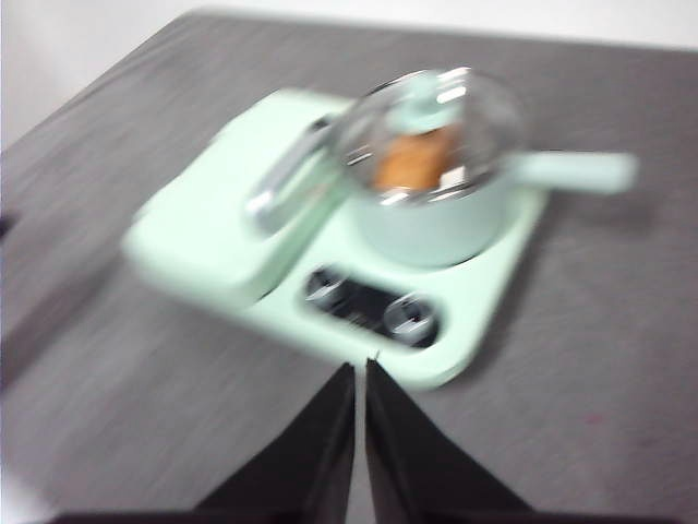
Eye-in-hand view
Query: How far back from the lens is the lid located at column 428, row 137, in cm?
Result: approximately 40.7 cm
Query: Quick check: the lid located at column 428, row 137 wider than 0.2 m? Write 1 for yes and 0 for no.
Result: 0
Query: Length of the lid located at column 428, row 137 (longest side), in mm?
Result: approximately 153 mm
